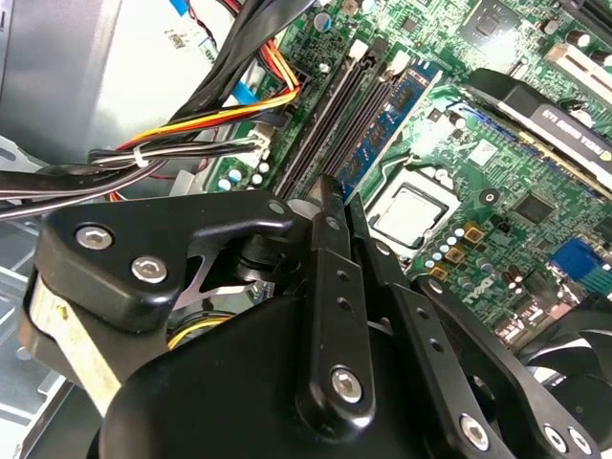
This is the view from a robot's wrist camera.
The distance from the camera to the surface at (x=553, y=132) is fourteen centimetres.
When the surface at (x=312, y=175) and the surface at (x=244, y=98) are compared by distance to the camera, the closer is the surface at (x=244, y=98).
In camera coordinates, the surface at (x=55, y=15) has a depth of twenty-one centimetres.
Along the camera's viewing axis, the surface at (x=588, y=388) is nineteen centimetres out.
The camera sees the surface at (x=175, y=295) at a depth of seven centimetres.
